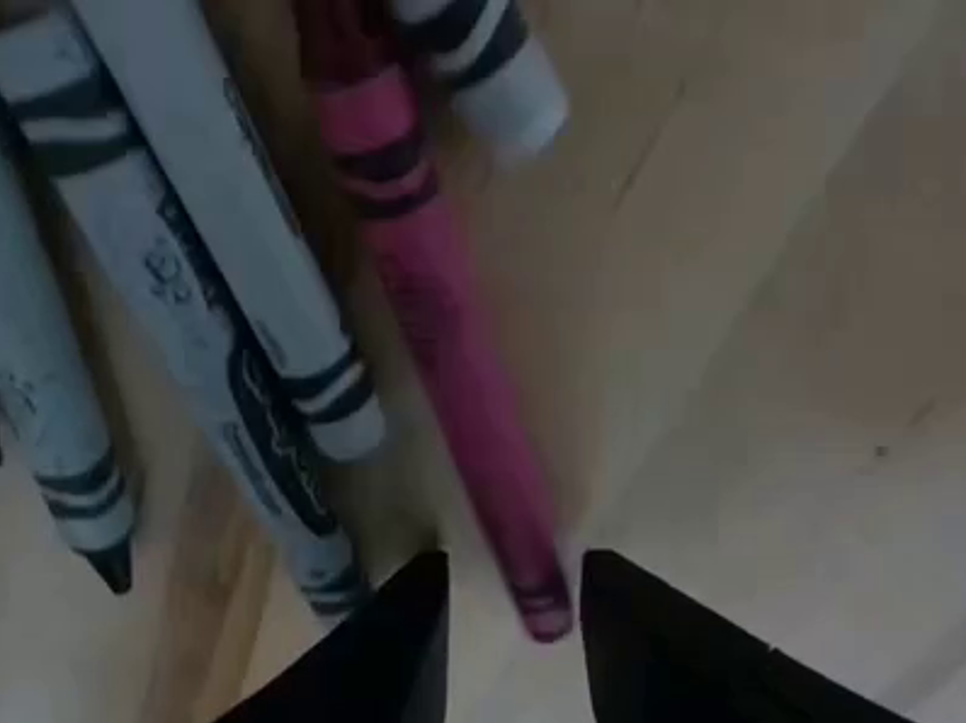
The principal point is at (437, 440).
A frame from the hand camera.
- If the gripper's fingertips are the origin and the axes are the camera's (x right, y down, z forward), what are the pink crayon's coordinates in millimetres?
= (-17, -45, -44)
